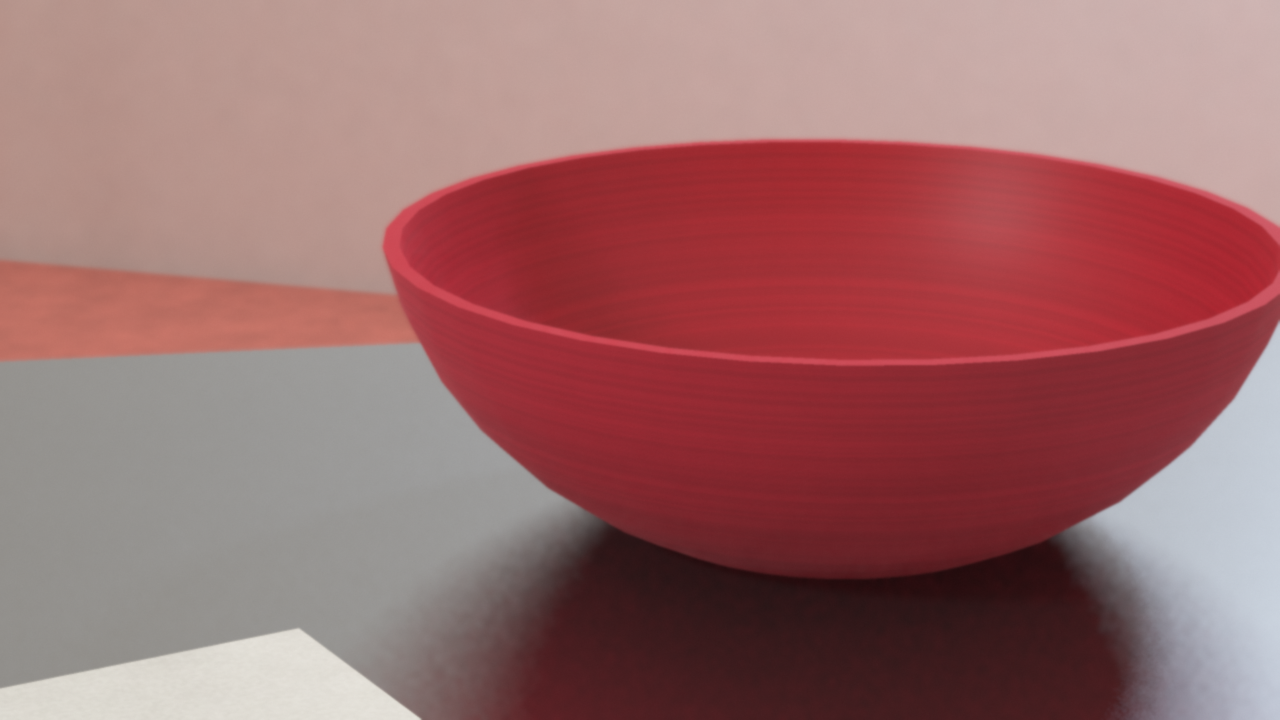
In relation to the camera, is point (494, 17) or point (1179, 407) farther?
point (494, 17)

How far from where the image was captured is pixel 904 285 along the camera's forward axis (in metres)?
0.621

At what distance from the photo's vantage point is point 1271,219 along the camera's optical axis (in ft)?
10.937

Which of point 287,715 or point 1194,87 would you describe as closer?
point 287,715

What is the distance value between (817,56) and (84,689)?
10.160 feet

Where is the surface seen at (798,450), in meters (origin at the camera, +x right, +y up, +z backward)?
(0.025, -0.014, -0.487)

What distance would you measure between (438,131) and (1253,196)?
929 millimetres

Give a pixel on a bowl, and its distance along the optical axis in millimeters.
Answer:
(837,292), 623 millimeters

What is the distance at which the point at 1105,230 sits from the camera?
23.77 inches

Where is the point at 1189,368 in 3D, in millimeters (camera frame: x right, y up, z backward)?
(88, -1, -500)

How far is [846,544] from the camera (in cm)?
50.7

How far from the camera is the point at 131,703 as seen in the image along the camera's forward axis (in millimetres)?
367

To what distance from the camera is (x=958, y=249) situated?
62.0cm

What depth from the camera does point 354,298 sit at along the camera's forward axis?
11.967 ft

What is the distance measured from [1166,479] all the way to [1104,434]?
9.3cm

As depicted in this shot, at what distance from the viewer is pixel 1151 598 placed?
0.526 meters

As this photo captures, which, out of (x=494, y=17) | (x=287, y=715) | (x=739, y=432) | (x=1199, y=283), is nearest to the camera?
(x=287, y=715)

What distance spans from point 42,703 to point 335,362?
29.3 cm
